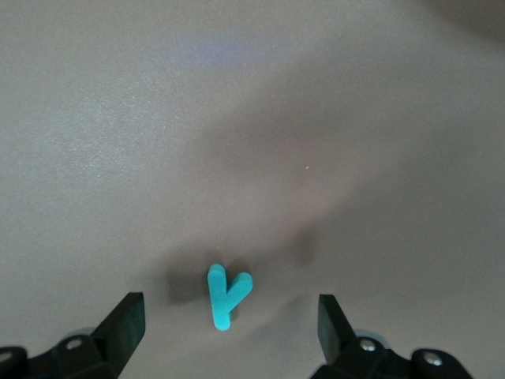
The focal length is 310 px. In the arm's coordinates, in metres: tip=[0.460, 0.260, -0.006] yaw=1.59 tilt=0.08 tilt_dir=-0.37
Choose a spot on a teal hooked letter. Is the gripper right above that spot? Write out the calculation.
Teal hooked letter: pixel (225, 298)
Where the gripper would land: (234, 301)
Error right in the image ≈ -0.005 m
Error up in the image ≈ 0.006 m
Image right, in the arm's axes = (cos(yaw), sin(yaw)) = (cos(1.59), sin(1.59)) = (-0.019, 1.000)
Image up, in the arm's axes = (-sin(yaw), cos(yaw)) = (-1.000, -0.019)
Move = error right * image right + error up * image up = -0.005 * (-0.019, 1.000) + 0.006 * (-1.000, -0.019) = (-0.006, -0.005) m
Target = tip + move = (0.460, 0.260) + (-0.006, -0.005) = (0.454, 0.255) m
Distance to move = sqrt((-0.006)^2 + (-0.005)^2) = 0.008 m
Lined up (within 0.02 m)? 0.008 < 0.02, so yes
